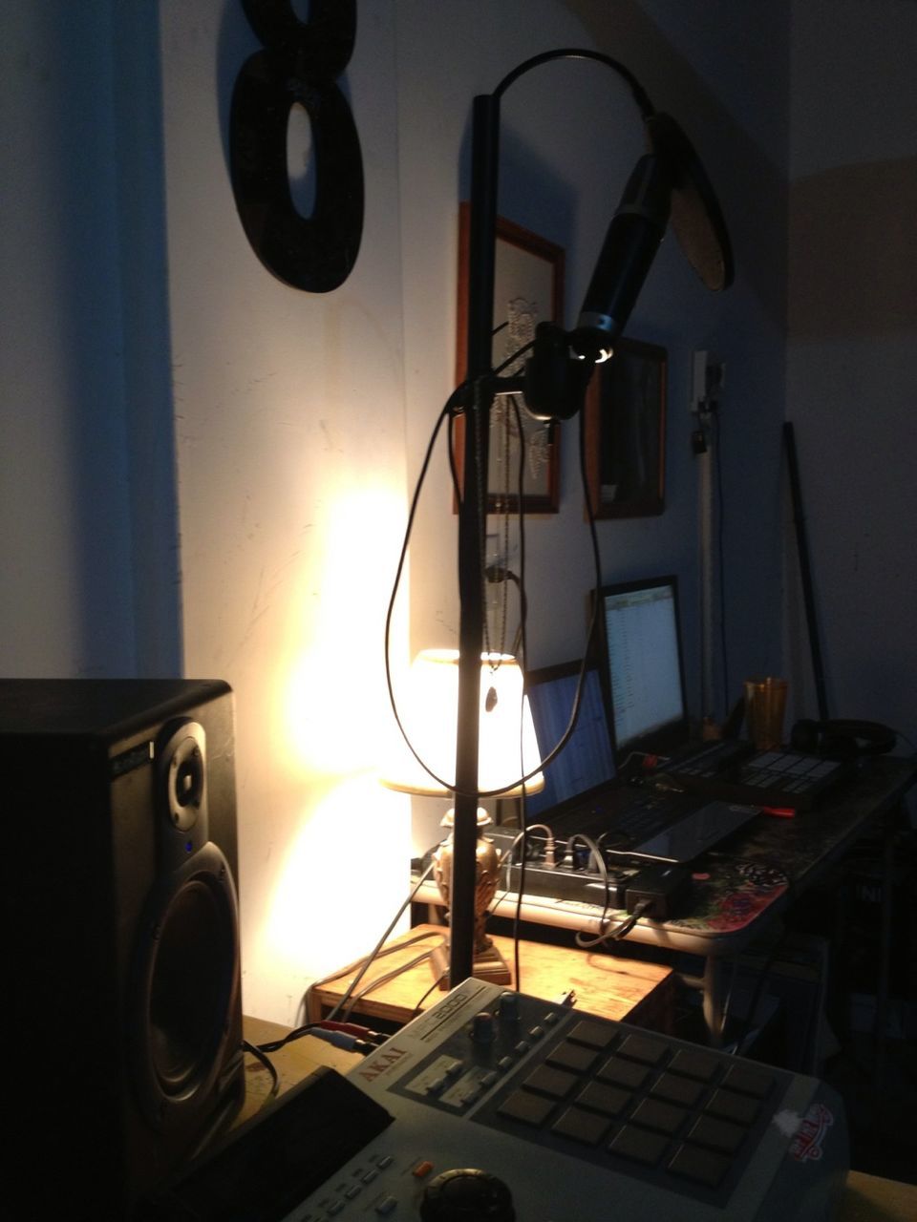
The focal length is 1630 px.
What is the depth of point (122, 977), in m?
1.174
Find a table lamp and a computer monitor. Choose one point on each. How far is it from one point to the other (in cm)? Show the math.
Table lamp: pixel (440, 764), depth ≈ 179.9 cm
Computer monitor: pixel (643, 664), depth ≈ 258.7 cm
Gap across the image ≈ 32.5 cm
Depth gap = 258.7 - 179.9 = 78.8 cm
Distance = √(gap across the image² + depth gap²) = √(32.5² + 78.8²) = 85.2 cm
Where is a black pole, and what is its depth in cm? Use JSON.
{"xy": [474, 535], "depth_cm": 146.5}
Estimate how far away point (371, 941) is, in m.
1.917
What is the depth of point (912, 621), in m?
3.518
